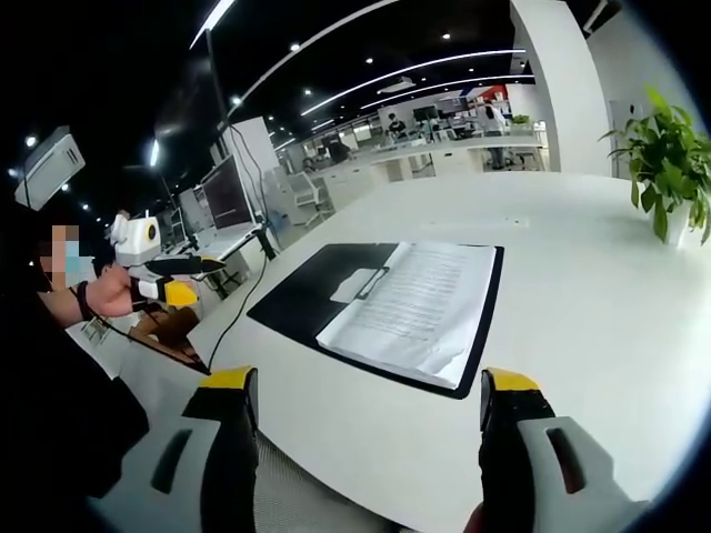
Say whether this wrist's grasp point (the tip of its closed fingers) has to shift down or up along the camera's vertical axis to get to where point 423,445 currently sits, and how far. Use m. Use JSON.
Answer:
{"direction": "down", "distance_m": 0.109}

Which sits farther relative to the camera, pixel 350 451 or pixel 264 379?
pixel 264 379

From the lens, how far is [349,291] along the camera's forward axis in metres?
0.447

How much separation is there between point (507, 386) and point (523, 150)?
14.287 feet

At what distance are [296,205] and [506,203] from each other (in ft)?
11.123

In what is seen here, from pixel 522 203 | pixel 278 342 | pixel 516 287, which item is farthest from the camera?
pixel 522 203

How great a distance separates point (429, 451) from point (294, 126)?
5677 mm

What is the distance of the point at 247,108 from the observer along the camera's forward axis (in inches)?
135.40

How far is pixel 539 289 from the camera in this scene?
0.946ft

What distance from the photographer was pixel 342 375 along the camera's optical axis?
28.6cm

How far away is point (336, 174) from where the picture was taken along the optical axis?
9.370 ft

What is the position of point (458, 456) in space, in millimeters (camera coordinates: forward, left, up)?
(155, -88, -173)

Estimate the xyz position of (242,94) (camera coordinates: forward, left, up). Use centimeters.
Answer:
(276.6, 209.1, 304.7)

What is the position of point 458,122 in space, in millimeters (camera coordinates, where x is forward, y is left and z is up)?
(3964, -1995, 3171)

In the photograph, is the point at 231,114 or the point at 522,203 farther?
the point at 231,114

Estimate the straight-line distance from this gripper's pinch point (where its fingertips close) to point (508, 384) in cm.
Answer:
8.4

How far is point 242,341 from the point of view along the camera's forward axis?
41.4 cm

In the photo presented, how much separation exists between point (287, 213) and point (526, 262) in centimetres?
383.9

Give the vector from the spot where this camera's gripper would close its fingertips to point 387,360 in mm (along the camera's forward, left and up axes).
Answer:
(145, -24, -46)

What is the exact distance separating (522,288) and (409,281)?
0.194 meters

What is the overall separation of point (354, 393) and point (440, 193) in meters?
0.763

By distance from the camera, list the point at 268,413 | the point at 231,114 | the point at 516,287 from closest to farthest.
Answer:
the point at 268,413, the point at 516,287, the point at 231,114

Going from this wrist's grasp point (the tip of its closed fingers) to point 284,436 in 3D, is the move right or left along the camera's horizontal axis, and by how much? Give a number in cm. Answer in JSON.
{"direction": "left", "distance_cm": 10.0}

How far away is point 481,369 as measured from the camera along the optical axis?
9.00 inches

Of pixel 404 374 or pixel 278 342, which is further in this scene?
pixel 278 342

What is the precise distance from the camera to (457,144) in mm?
2265

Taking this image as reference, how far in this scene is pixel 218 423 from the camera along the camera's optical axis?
7.8 cm
